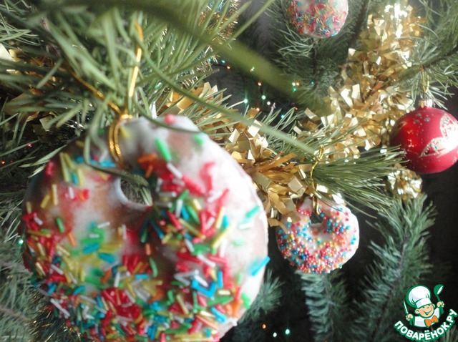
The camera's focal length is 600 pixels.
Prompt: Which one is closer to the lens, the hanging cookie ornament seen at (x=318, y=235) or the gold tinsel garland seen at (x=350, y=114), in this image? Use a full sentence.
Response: In the depth comparison of the hanging cookie ornament seen at (x=318, y=235) and the gold tinsel garland seen at (x=350, y=114), the closer one is the hanging cookie ornament.

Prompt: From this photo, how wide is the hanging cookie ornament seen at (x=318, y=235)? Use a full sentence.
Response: For the hanging cookie ornament seen at (x=318, y=235), the width is 5.4 cm.

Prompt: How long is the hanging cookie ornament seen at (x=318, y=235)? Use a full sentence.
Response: The physical length of the hanging cookie ornament seen at (x=318, y=235) comes to roughly 8.3 cm.

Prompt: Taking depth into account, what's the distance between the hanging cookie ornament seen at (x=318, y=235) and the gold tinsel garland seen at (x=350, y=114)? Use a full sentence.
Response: In the real scene, the hanging cookie ornament seen at (x=318, y=235) and the gold tinsel garland seen at (x=350, y=114) are separated by 11.7 cm, point to point.

